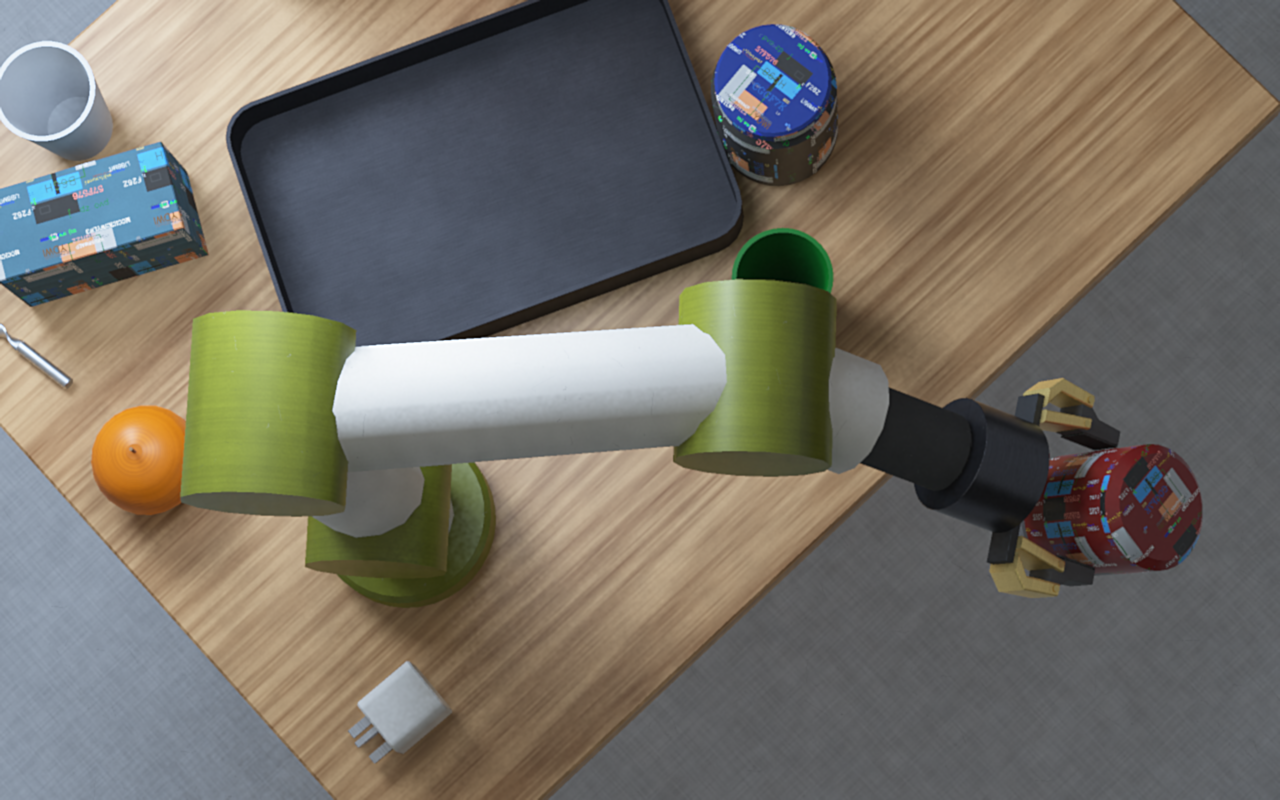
extra camera distance the spot at pixel [480, 161] compared to the jar at [1119, 510] (feet):
0.9
the tray at [487, 173] range from camera (feet):
6.6
measured distance the box at [97, 225] to the tray at [487, 173] (feet):
0.9
larger camera distance the spot at pixel [460, 397] or the spot at pixel [560, 328]:
spot at pixel [560, 328]
the box at [97, 225] distance to camera (feet):
6.4
camera range to the spot at pixel [110, 281] (feet):
6.6
